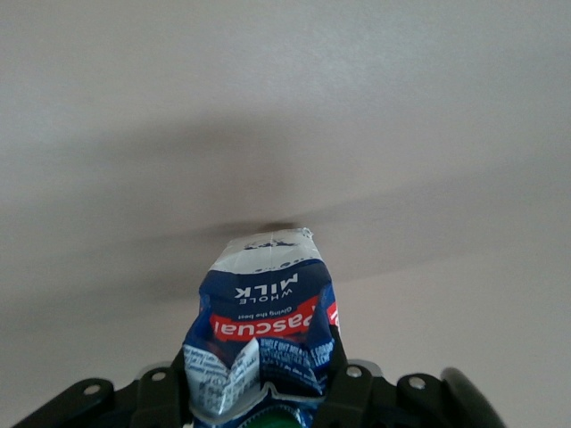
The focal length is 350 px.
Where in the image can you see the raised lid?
I can't spot any raised lid.
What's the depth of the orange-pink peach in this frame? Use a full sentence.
This photo doesn't show any orange-pink peach.
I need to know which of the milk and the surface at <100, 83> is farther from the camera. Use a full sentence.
Of the two, the milk and the surface at <100, 83>, the farther is the surface at <100, 83>.
